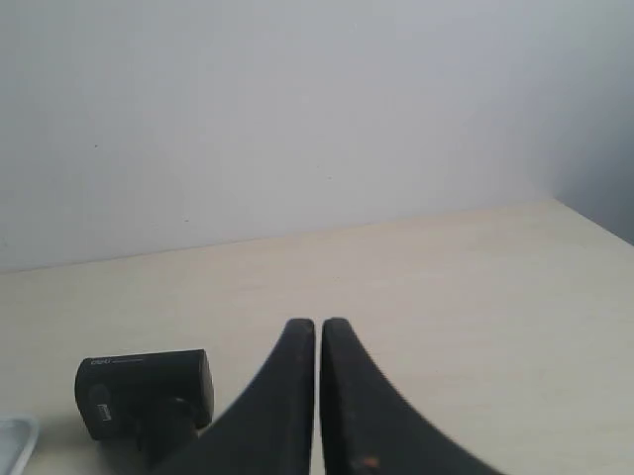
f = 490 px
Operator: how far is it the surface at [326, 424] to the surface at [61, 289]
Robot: ~65.8 centimeters
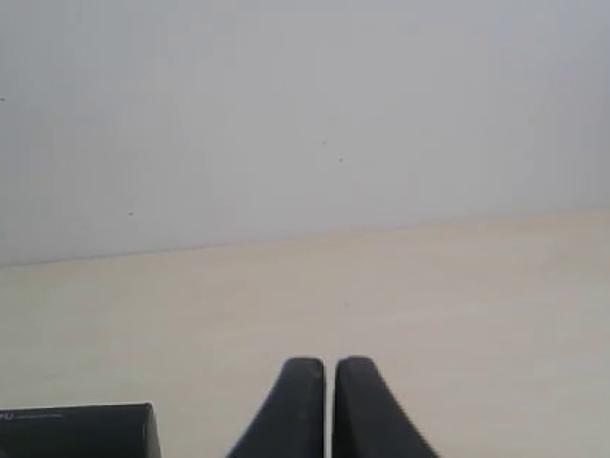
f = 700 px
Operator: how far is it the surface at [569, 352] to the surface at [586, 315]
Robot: ~5.7 centimeters
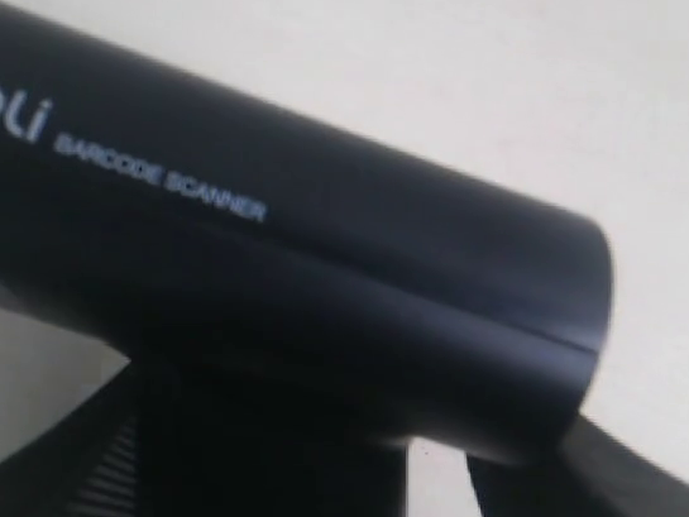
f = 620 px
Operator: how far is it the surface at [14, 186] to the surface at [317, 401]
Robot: ~4.4 centimeters
